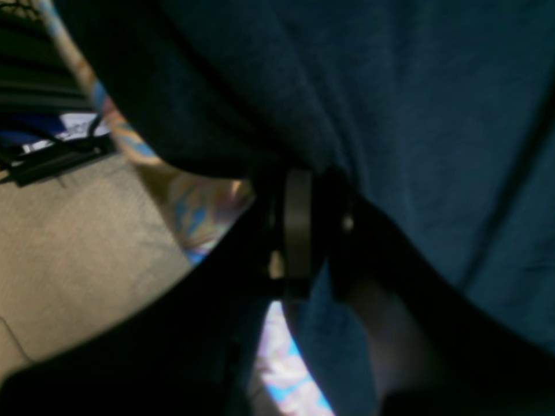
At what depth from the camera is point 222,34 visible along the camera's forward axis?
0.337ft

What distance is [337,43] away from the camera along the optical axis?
119 millimetres

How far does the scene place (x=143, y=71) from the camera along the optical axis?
0.10 metres

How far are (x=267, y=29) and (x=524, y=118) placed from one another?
12.5cm

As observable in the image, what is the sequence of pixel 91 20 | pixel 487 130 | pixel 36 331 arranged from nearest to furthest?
pixel 91 20
pixel 487 130
pixel 36 331

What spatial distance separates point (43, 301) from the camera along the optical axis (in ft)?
3.00

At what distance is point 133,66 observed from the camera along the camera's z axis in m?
0.10

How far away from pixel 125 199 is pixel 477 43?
0.87 meters

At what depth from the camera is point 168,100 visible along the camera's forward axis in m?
0.11

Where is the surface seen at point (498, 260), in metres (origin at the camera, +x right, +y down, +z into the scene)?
(0.119, 0.029, 0.159)

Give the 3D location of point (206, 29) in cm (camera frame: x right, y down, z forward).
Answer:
(-2.2, -5.6, 10.2)

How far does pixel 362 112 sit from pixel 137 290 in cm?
94.4

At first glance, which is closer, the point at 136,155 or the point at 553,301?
the point at 136,155

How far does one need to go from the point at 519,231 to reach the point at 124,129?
7.45 inches

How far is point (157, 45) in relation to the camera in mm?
104

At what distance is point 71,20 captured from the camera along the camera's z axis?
106 mm

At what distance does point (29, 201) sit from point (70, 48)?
2.944 feet

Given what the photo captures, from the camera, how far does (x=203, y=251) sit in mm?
135

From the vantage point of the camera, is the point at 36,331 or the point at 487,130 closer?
the point at 487,130

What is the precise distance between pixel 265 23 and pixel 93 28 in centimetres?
5.2

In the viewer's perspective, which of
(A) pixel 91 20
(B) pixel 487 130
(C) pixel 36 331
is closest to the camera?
(A) pixel 91 20

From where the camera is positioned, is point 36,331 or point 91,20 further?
point 36,331

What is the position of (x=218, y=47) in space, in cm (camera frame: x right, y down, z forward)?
(-1.8, -5.1, 10.4)
